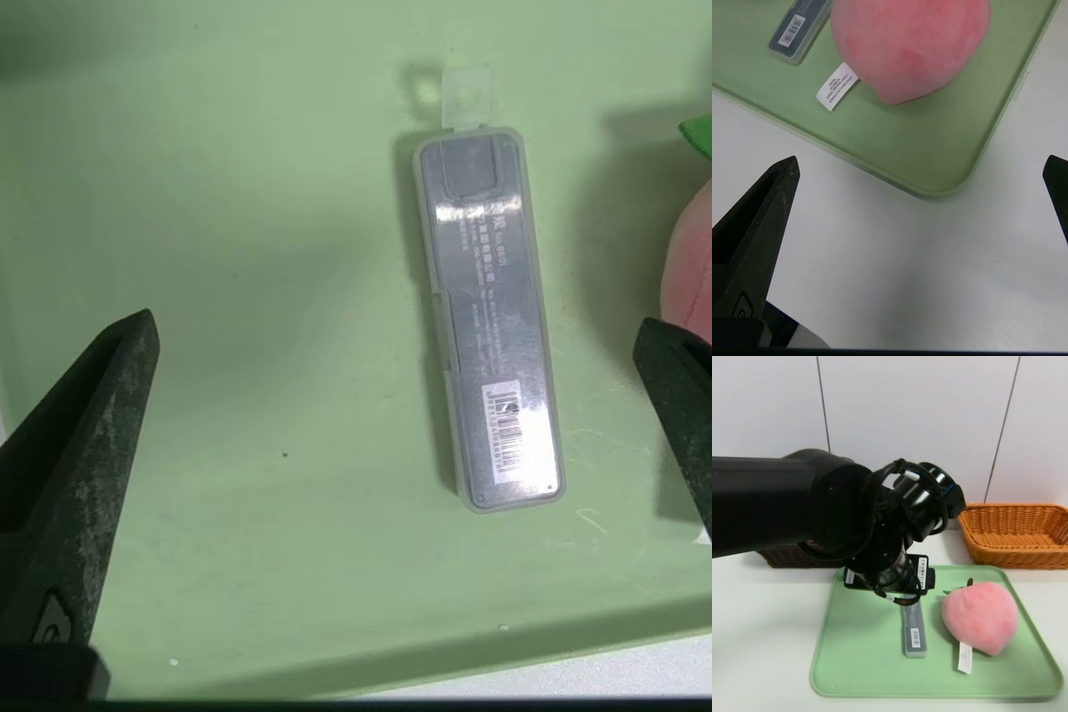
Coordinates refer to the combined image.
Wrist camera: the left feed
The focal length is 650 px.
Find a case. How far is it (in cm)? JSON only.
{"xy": [490, 322], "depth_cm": 21.2}
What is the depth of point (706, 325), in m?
0.180
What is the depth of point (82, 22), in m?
0.213
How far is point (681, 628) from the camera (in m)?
0.237
